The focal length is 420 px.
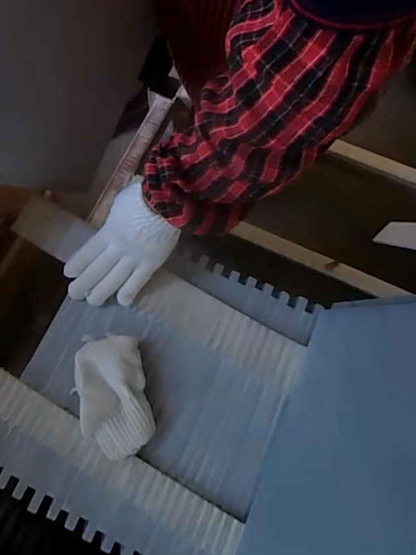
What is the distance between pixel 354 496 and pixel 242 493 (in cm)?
11.0

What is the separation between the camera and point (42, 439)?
0.47m

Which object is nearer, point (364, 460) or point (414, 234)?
point (364, 460)

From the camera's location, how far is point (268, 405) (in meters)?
0.50

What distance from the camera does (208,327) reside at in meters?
0.51

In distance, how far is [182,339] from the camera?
506 millimetres

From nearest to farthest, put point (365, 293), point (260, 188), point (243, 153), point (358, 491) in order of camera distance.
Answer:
1. point (243, 153)
2. point (260, 188)
3. point (358, 491)
4. point (365, 293)

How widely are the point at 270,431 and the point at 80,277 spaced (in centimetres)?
27.1

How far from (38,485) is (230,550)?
0.681 ft

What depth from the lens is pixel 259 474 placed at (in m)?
0.49

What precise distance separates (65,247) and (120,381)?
17.3cm

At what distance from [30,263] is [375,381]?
584 mm

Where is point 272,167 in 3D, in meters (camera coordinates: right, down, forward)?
(0.048, -0.083, 0.308)

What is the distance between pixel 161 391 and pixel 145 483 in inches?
3.48

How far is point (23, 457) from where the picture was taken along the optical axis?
0.48m

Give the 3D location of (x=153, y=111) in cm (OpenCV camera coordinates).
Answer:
(-12.4, -37.4, 89.2)

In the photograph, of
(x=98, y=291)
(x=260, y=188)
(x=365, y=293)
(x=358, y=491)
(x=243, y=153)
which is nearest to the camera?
(x=243, y=153)

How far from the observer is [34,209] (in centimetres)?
50.1

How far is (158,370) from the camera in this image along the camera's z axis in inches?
19.77

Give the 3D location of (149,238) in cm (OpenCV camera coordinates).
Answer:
(-6.3, -4.3, 44.0)

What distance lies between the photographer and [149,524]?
47.2 cm

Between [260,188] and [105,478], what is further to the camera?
[105,478]

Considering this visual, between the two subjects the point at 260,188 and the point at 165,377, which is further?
the point at 165,377
